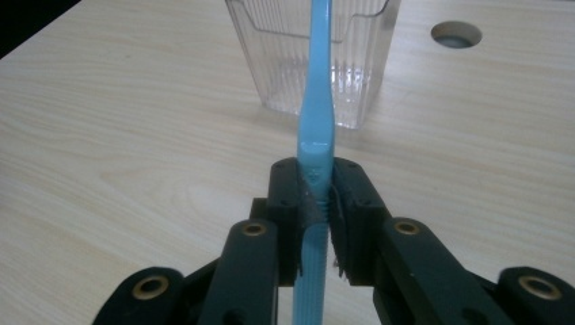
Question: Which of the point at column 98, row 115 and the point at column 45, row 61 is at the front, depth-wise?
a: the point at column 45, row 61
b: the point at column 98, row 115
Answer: b: the point at column 98, row 115

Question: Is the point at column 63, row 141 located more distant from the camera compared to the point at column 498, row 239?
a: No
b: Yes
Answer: b: Yes

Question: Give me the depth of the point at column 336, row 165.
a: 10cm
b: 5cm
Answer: a: 10cm

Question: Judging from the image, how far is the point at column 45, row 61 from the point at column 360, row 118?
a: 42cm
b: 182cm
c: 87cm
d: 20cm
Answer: a: 42cm

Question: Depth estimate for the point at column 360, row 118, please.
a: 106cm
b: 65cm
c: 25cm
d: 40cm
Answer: c: 25cm

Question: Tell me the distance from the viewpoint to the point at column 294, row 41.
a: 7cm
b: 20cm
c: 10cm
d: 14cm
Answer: b: 20cm

